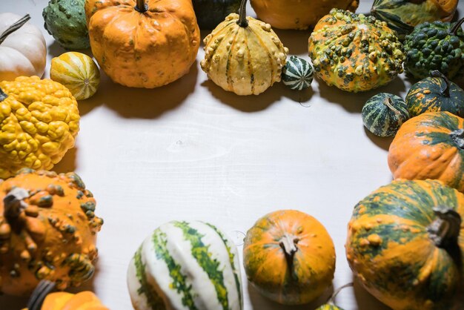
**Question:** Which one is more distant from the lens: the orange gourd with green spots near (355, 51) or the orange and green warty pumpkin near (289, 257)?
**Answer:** The orange gourd with green spots is further.

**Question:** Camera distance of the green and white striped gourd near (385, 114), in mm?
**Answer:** I'd estimate 902 mm.

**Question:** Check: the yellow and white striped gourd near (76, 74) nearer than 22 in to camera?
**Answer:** no

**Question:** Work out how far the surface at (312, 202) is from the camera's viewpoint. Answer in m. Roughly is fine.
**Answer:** Around 0.87 m.

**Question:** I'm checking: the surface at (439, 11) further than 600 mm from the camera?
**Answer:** yes

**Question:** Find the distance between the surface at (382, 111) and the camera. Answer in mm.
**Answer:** About 904 mm from the camera.

